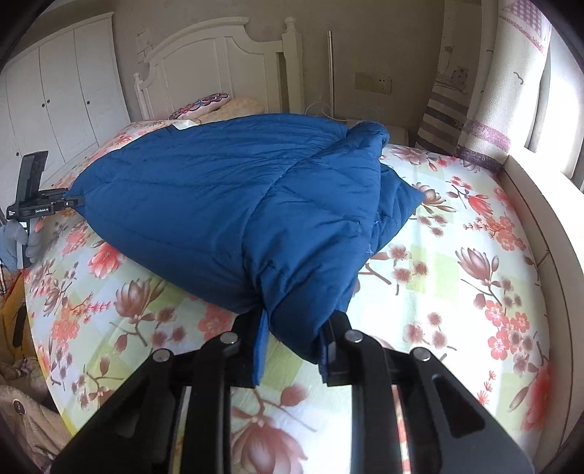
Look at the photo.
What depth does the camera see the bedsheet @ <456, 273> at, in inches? 6.7 inches or so.
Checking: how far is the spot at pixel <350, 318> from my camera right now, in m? Somewhere near 0.155 metres.
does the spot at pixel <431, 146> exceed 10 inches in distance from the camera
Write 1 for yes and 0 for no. 1
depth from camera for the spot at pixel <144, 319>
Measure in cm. Roughly 16.1 centimetres from the viewpoint.
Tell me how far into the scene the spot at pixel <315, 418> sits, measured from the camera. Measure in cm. Roughly 10.8 centimetres from the viewpoint.
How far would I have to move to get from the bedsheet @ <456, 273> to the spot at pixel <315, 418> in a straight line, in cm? Straight line: 17.3 centimetres.
